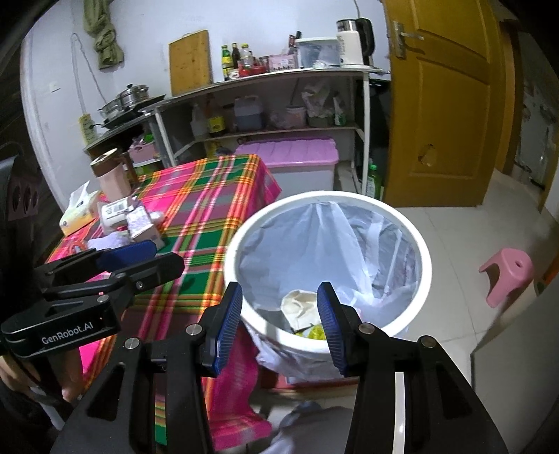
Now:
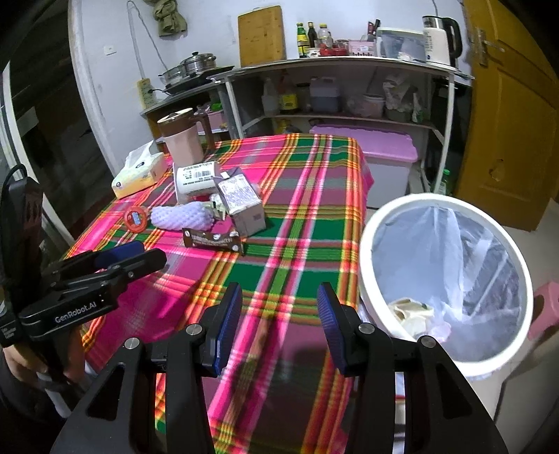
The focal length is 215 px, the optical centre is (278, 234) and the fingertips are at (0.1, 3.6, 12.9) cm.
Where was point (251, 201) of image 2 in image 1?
[146, 226]
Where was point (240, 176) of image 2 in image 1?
[140, 208]
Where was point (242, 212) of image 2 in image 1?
[140, 235]
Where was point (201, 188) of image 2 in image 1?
[120, 220]
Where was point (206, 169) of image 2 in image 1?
[121, 204]
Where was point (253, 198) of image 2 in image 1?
[147, 224]
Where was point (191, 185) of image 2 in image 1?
[112, 218]
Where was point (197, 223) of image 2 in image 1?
[116, 248]
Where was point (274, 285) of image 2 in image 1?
[164, 290]
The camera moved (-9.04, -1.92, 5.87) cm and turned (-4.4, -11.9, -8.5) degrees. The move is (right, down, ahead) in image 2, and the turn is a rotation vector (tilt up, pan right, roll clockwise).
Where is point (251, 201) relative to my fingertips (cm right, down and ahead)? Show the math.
Match in image 1: (146, 226)
Lens distortion: too large to triangulate
Estimated depth ≈ 22.1 cm
Right of the camera = (x − centre x) × depth / focal length = (251 − 278) × 22.1 / 215 = -2.8 cm
Down from the camera = (y − centre y) × depth / focal length = (201 − 234) × 22.1 / 215 = -3.4 cm
Offset = (right, down, depth) − fingertips = (-2.8, -3.4, 22.1) − (0.1, 3.6, 12.9) = (-2.9, -7.0, 9.2) cm
Would closing now pinch that exact spot? no
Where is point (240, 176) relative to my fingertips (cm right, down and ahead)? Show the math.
Match in image 1: (140, 208)
Lens distortion: too large to triangulate
Estimated depth ≈ 24.0 cm
Right of the camera ≈ -4.3 cm
Down from the camera ≈ -6.7 cm
Offset = (right, down, depth) − fingertips = (-4.3, -6.7, 24.0) − (0.1, 3.6, 12.9) = (-4.4, -10.3, 11.1) cm
Would closing now pinch that exact spot? no
